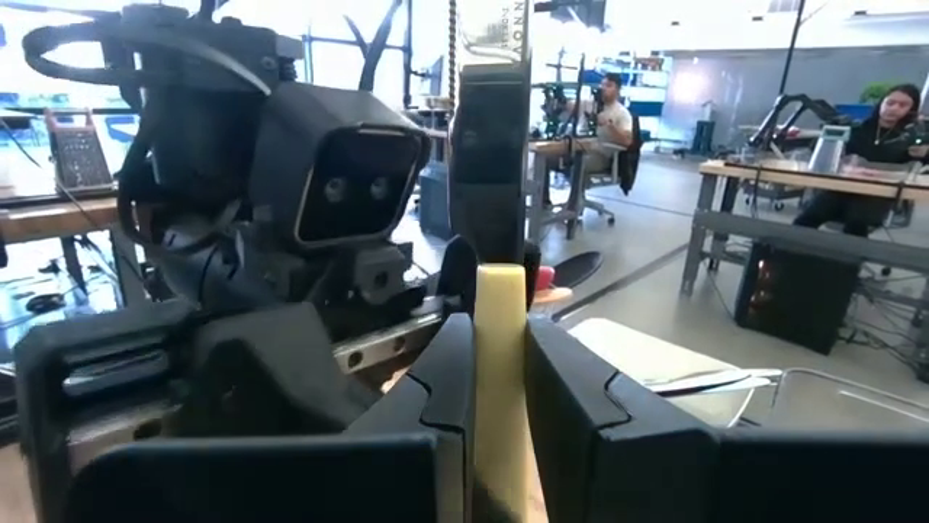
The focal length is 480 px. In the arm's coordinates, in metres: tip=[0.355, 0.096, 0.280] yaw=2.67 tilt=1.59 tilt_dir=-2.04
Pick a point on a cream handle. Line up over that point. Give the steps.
Cream handle: at (500, 314)
Spot straight below the gripper: (508, 339)
Offset right in the image ≈ -0.003 m
Offset up in the image ≈ -0.006 m, ignoring height (the point only appears above the landing spot because of the viewpoint)
Image right, in the arm's axes = (cos(yaw), sin(yaw)) = (cos(2.67), sin(2.67)) = (-0.891, 0.454)
Image up, in the arm's axes = (-sin(yaw), cos(yaw)) = (-0.454, -0.891)
Move = offset right × image right + offset up × image up = -0.003 × (-0.891, 0.454) + (-0.006) × (-0.454, -0.891) = (0.005, 0.004) m
New position = tip + move = (0.355, 0.096) + (0.005, 0.004) = (0.360, 0.100) m
Length of the move = √(0.005² + 0.004²) = 0.006 m
Already lined up (within 0.02 m)? 0.006 < 0.02, so yes
